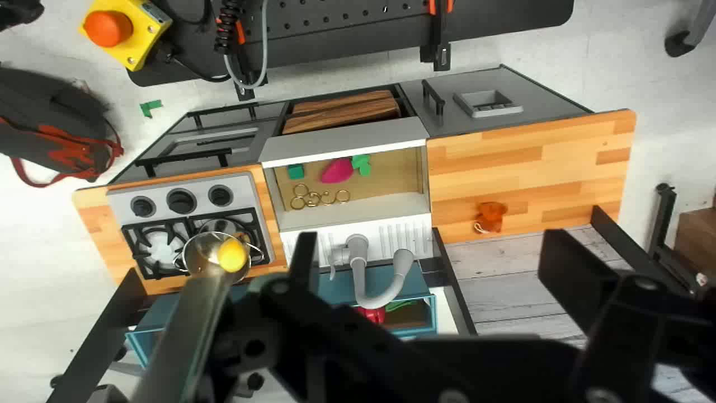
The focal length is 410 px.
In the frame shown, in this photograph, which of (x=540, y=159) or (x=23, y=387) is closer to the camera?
(x=540, y=159)

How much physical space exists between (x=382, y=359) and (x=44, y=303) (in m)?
2.138

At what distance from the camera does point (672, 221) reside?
1.561 m

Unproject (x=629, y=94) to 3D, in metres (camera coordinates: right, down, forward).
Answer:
(0.877, -0.349, 1.332)

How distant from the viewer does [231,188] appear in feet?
2.736

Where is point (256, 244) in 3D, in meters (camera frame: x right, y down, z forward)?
(-0.223, 0.091, 0.899)

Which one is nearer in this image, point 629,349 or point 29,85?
point 629,349

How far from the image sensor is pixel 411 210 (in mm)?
904

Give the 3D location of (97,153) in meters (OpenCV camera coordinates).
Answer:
(-0.821, -0.155, 1.290)

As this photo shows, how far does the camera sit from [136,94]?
4.317 ft

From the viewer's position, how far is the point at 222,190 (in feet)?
2.738

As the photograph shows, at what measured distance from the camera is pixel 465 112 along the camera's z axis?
93.6 centimetres

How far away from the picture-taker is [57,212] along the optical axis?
1515 mm

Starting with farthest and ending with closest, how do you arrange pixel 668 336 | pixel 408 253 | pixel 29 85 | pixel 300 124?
pixel 29 85, pixel 300 124, pixel 408 253, pixel 668 336

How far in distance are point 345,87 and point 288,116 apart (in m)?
0.260

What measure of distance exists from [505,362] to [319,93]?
1312mm

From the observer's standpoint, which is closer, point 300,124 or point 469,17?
point 469,17

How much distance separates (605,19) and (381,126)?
0.825 metres

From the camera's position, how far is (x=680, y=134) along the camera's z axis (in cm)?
140.3

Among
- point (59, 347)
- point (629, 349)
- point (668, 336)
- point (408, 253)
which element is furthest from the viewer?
point (59, 347)

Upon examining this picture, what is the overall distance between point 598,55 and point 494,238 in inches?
30.11

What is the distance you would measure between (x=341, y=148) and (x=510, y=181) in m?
0.359

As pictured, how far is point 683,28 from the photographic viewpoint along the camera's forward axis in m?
1.237
